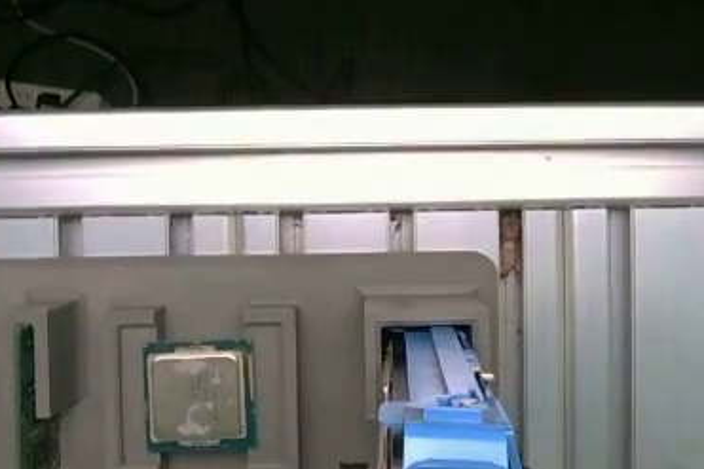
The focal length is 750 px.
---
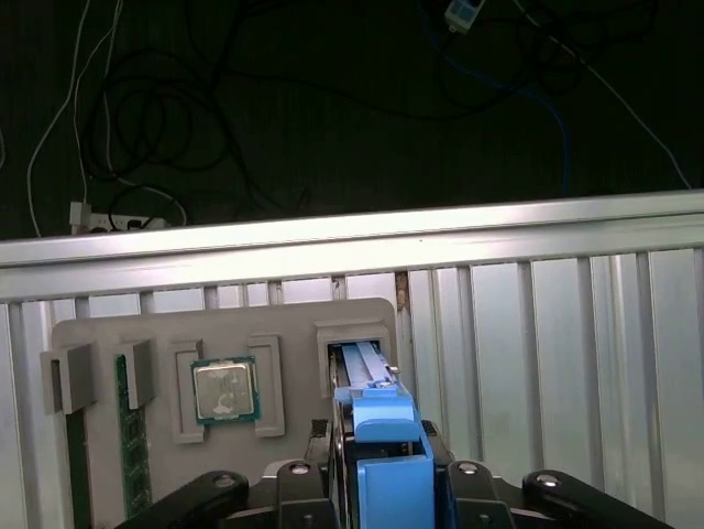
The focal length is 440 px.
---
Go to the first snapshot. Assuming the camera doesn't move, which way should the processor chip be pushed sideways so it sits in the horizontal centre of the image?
Right.
